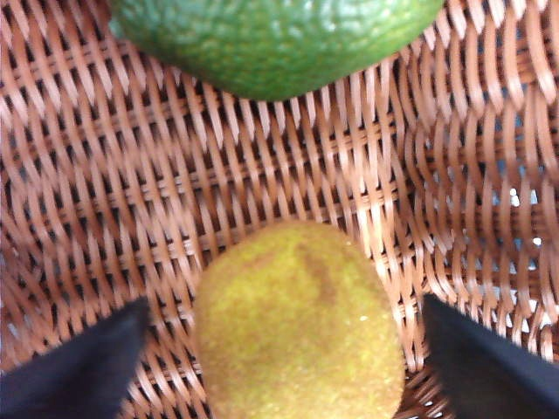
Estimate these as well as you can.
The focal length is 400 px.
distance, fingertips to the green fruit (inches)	3.0
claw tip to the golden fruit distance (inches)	1.1
